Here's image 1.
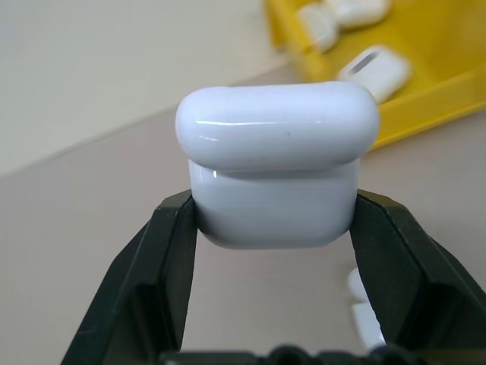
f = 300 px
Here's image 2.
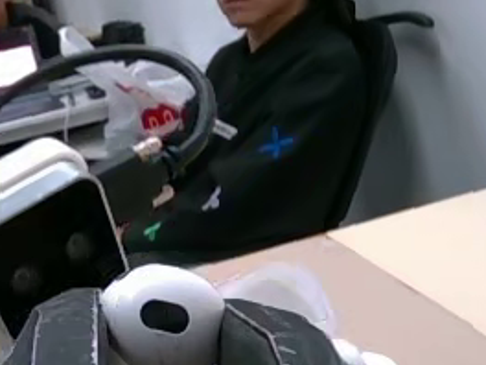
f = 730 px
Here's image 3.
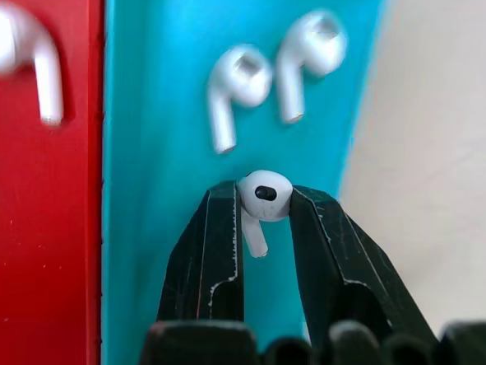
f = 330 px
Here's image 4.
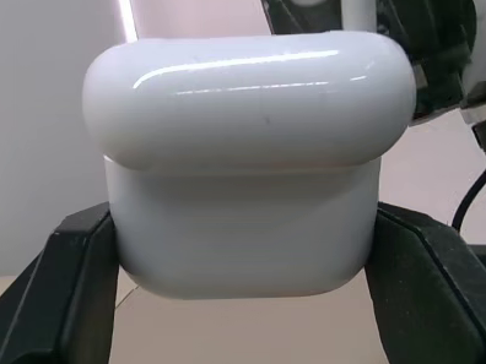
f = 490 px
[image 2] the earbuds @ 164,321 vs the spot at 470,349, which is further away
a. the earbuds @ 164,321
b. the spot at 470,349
b
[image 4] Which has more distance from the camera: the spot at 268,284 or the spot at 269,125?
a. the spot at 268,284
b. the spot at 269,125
a
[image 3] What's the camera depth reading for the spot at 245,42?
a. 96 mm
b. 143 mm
a
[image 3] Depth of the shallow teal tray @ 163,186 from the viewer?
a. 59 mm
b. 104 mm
b
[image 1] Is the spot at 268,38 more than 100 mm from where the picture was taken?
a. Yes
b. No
a
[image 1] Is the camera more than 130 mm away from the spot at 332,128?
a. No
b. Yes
a
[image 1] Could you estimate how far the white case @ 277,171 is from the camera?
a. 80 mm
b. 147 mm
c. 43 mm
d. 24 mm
a
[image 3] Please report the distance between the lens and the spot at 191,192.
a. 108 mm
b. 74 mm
a
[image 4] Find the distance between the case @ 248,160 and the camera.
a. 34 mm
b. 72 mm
b
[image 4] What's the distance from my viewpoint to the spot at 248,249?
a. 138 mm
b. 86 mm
b
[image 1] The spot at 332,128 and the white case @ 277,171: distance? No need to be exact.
18 mm
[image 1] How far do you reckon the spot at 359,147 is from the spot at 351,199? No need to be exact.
19 mm
